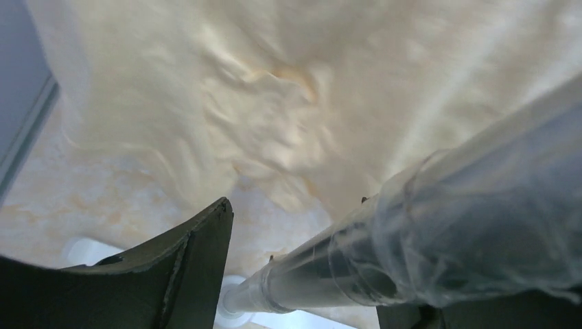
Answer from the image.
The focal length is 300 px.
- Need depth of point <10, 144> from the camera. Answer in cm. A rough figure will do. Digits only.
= 36
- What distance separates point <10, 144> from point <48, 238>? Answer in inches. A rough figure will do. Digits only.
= 5
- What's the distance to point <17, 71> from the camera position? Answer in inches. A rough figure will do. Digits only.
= 14
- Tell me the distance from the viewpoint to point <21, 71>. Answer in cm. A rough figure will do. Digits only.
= 37
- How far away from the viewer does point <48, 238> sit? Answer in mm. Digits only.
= 327
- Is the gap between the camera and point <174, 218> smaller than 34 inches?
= yes
